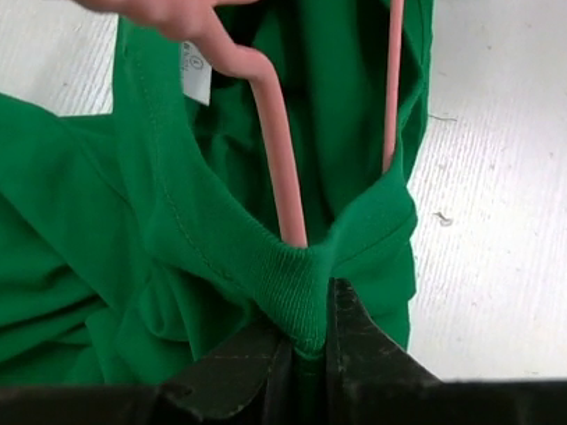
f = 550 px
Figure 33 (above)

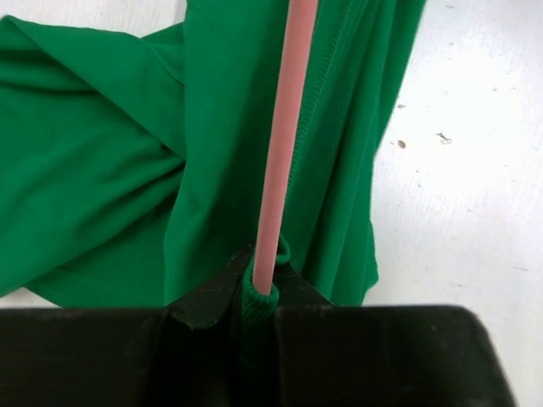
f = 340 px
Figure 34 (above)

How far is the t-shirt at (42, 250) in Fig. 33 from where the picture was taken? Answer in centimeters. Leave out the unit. 23.3
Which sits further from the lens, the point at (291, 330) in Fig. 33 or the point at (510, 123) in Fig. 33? point at (510, 123) in Fig. 33
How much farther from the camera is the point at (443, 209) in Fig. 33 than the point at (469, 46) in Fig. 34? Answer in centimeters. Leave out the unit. 8.2
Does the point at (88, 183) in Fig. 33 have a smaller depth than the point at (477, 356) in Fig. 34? No.
